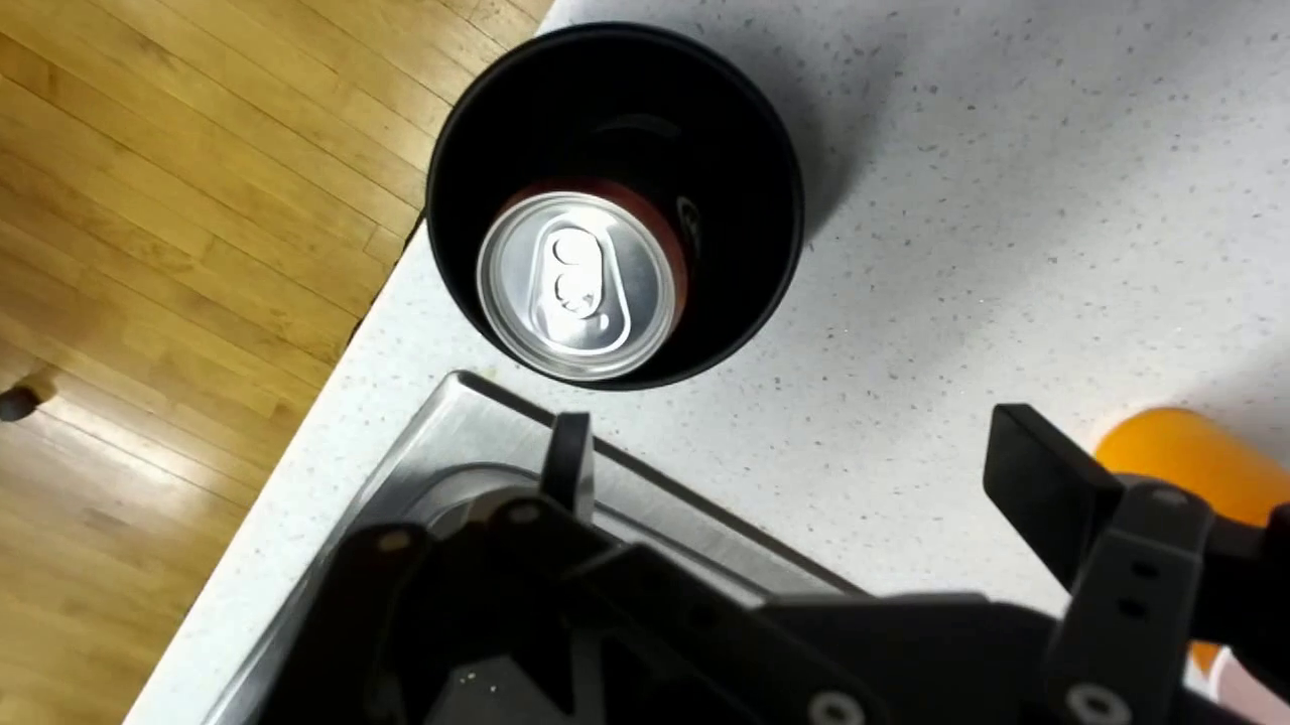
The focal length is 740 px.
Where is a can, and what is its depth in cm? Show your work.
Location: (579, 273)
Endpoints: (477, 279), (687, 279)
Size in pixels = 687 - 477 = 210 px
Real size: about 5.8 cm
Depth = focal length * real size / size in pixels = 740 * 5.8 / 210 = 20.4 cm
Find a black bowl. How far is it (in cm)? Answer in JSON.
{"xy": [611, 102], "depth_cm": 25.5}
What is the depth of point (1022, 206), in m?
0.288
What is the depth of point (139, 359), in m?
1.291
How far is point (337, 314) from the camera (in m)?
1.242
